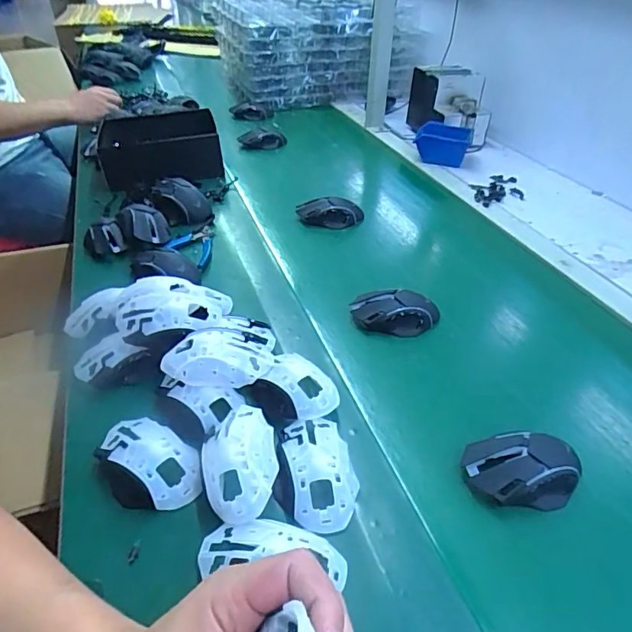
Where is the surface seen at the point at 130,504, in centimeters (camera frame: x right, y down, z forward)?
(-17.0, 17.3, 44.5)

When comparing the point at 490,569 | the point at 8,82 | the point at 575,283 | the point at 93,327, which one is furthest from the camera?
the point at 8,82

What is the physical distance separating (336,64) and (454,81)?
1.467 feet

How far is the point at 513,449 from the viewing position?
457mm

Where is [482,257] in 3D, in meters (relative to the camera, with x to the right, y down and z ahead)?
(0.300, -0.106, 0.878)

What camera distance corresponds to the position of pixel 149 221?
78.0cm

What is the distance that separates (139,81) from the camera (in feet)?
5.651

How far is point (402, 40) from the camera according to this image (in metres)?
1.473

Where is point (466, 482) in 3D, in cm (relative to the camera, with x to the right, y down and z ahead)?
(14.1, 15.6, 45.3)

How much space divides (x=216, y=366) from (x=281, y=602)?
31.2 centimetres

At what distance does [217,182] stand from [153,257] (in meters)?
0.312

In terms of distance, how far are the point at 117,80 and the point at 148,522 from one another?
1709 millimetres

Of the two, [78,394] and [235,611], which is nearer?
[235,611]

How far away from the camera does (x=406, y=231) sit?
0.866 metres

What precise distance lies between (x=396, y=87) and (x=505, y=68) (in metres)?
0.405

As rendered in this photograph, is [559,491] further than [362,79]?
No

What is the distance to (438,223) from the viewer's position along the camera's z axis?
3.073 ft

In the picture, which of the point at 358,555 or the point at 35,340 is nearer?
the point at 358,555

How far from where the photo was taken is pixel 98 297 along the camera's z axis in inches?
25.46

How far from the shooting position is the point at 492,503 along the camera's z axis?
442mm

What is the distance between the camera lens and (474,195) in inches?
36.90

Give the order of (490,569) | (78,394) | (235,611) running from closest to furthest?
(235,611) < (490,569) < (78,394)

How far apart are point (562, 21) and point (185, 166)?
869 mm
